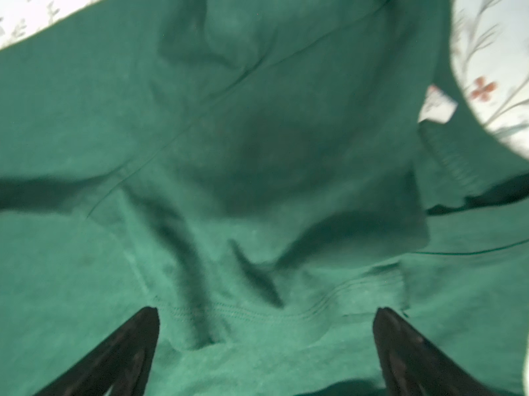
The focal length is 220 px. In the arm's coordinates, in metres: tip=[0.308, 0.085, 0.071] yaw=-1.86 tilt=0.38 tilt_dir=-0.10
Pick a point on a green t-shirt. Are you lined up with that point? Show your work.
Green t-shirt: pixel (204, 167)
Where the gripper would land: (270, 275)
Offset right in the picture ≈ -0.040 m
Offset up in the picture ≈ 0.061 m
Picture right, in the arm's axes = (cos(yaw), sin(yaw)) = (cos(-1.86), sin(-1.86)) = (-0.285, -0.958)
Picture up, in the arm's axes = (-sin(yaw), cos(yaw)) = (0.958, -0.285)
Move = offset right × picture right + offset up × picture up = -0.040 × (-0.285, -0.958) + 0.061 × (0.958, -0.285) = (0.070, 0.021) m
Target = tip + move = (0.308, 0.085) + (0.070, 0.021) = (0.378, 0.106) m
Distance to move = √(0.070² + 0.021²) = 0.073 m
Lined up (within 0.02 m)? 0.073 ≥ 0.02, so no
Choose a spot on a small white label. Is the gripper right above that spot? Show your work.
Small white label: pixel (440, 106)
Where the gripper would land: (270, 275)
Offset right in the picture ≈ 0.096 m
Offset up in the picture ≈ 0.092 m
Picture right, in the arm's axes = (cos(yaw), sin(yaw)) = (cos(-1.86), sin(-1.86)) = (-0.285, -0.958)
Picture up, in the arm's axes = (-sin(yaw), cos(yaw)) = (0.958, -0.285)
Move = offset right × picture right + offset up × picture up = 0.096 × (-0.285, -0.958) + 0.092 × (0.958, -0.285) = (0.061, -0.118) m
Target = tip + move = (0.308, 0.085) + (0.061, -0.118) = (0.369, -0.033) m
Distance to move = √(0.061² + (-0.118)²) = 0.133 m
Lined up (within 0.02 m)? 0.133 ≥ 0.02, so no
